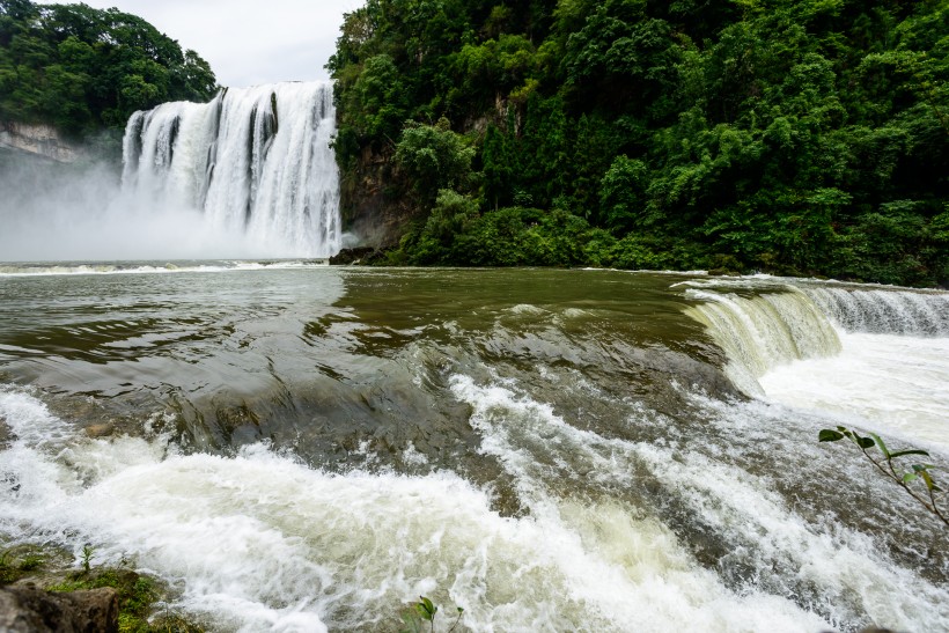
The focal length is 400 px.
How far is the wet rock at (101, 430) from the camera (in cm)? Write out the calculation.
Edge pixels: (85, 432), (114, 428)
Actual span ≈ 24.7 cm
Apparent span = √((114 - 85)² + (432 - 428)²) = 29 px
Depth = focal length · actual span / apparent span = 400 · 24.7 / 29 = 340.7 cm
